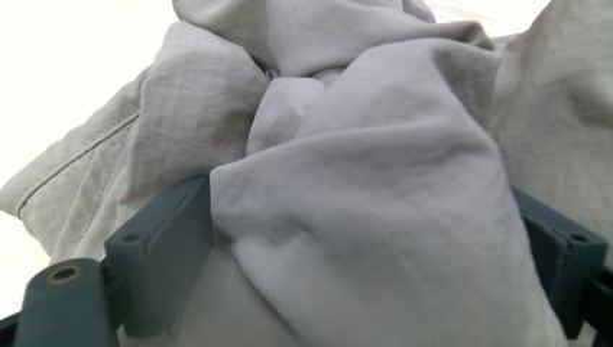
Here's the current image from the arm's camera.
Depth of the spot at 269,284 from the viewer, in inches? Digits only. 2.6
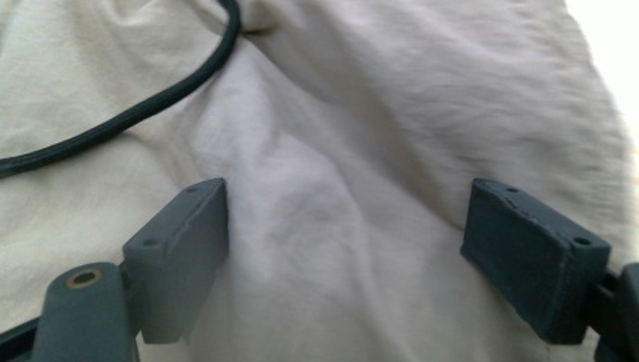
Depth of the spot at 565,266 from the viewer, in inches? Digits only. 2.6
